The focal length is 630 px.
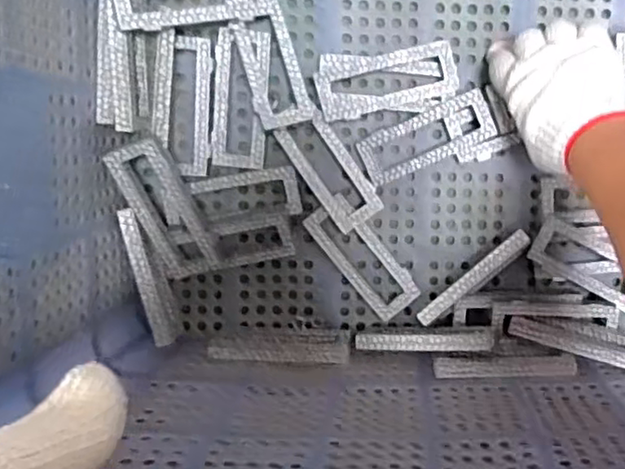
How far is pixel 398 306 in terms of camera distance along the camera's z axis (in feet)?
1.798

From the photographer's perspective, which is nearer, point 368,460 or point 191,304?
point 368,460

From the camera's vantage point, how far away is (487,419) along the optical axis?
1.370ft

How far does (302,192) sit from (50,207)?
184 millimetres

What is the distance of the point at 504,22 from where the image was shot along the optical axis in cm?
50.9

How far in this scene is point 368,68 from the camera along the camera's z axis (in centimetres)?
50.9

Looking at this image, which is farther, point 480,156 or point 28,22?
point 480,156

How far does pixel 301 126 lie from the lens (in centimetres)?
53.9

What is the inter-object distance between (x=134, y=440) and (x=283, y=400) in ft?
0.340

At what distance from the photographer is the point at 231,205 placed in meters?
0.563

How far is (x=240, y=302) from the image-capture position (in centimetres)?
57.6

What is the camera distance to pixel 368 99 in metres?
0.511

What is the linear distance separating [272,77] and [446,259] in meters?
0.215

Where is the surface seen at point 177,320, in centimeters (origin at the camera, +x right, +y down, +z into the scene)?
(-10.9, 7.3, 58.1)

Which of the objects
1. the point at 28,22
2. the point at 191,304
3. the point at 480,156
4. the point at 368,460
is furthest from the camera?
the point at 191,304

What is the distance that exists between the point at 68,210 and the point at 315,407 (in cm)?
21.6

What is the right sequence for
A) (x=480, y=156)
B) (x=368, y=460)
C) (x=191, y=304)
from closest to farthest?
(x=368, y=460)
(x=480, y=156)
(x=191, y=304)

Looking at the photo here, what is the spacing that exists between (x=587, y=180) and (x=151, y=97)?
0.337 metres

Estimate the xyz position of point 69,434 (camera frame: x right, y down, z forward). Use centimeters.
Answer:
(-6.7, 5.7, 20.4)

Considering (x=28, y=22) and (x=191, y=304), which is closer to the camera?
(x=28, y=22)

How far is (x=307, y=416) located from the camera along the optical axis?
445 mm

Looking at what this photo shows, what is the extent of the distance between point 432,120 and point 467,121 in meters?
0.030

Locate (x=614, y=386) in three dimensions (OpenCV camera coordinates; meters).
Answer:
(0.231, 0.116, 0.451)
